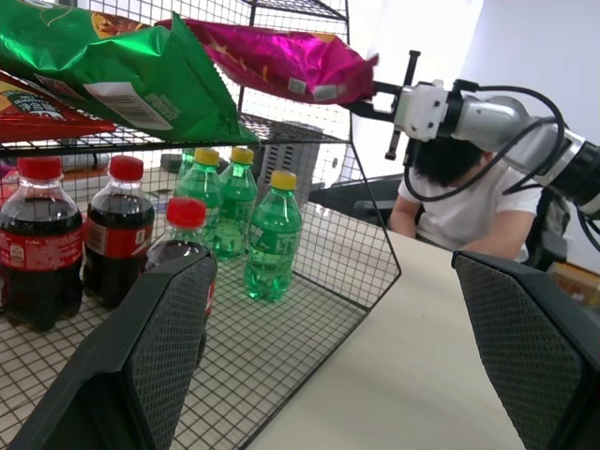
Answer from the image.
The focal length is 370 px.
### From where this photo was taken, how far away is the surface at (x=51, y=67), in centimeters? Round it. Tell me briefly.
From where the picture was taken, the surface at (x=51, y=67) is about 14cm away.

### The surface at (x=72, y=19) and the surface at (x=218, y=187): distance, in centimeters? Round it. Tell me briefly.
The distance of the surface at (x=72, y=19) from the surface at (x=218, y=187) is about 29cm.

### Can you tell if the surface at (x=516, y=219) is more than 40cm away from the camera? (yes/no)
Yes.

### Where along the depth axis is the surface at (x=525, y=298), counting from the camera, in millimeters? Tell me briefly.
Along the camera's viewing axis, the surface at (x=525, y=298) is 71mm out.

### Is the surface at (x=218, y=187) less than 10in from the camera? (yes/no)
No.

